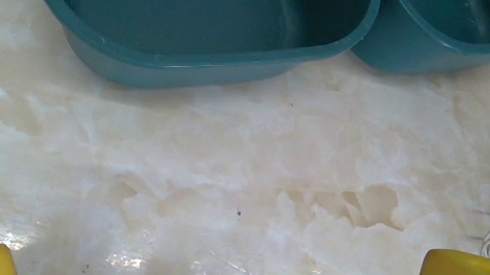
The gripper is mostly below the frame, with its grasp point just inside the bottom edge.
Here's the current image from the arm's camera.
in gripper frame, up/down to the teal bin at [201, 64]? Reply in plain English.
The up/down offset of the teal bin at [201, 64] from the tool axis, in the end effector's frame, is 2.0 cm up.
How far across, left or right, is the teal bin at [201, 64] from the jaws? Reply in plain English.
The horizontal offset in the image from the tool tip to the teal bin at [201, 64] is 0.7 cm to the left.
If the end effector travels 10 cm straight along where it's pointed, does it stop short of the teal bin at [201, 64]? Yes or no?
No.
